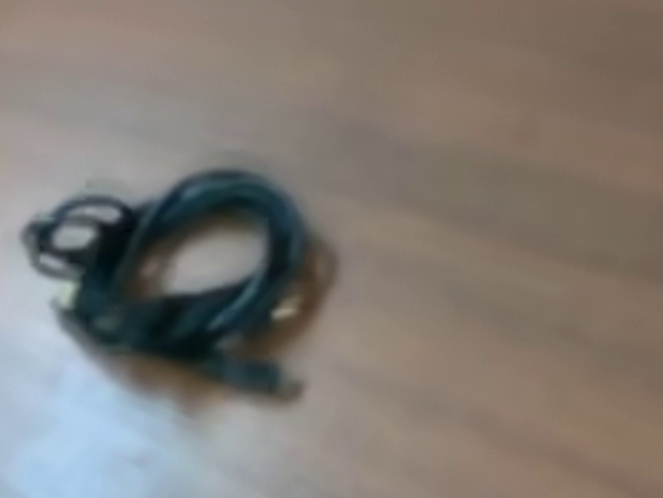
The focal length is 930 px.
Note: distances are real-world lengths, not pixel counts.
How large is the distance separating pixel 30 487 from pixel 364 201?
227 mm

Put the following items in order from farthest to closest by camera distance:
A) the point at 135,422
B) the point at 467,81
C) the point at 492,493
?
the point at 467,81 > the point at 135,422 > the point at 492,493

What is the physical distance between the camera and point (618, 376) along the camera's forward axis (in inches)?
16.57

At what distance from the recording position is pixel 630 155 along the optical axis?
493 mm

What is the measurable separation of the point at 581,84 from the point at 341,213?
15.3cm

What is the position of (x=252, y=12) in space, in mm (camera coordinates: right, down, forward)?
(-53, -157, 621)

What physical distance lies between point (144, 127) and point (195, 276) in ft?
0.416

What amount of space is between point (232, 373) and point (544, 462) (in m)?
0.149

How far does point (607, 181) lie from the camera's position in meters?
0.486

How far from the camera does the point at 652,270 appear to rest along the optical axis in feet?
1.477

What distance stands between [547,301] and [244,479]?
16.6cm

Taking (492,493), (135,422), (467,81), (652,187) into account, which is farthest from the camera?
(467,81)

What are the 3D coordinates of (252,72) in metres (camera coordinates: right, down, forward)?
(-0.050, -0.110, 0.583)

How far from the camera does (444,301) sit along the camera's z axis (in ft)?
1.510

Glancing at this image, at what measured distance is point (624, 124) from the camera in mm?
506

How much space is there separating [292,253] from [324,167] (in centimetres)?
7.8

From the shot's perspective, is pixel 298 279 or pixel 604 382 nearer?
pixel 604 382

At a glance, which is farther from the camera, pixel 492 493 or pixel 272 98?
pixel 272 98

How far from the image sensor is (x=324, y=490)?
1.350 feet

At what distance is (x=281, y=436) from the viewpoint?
0.431 metres

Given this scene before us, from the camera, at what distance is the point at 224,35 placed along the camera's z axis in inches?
24.10

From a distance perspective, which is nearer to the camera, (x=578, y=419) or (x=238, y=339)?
(x=578, y=419)

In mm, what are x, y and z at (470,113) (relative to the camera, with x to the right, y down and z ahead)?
(77, -76, 530)
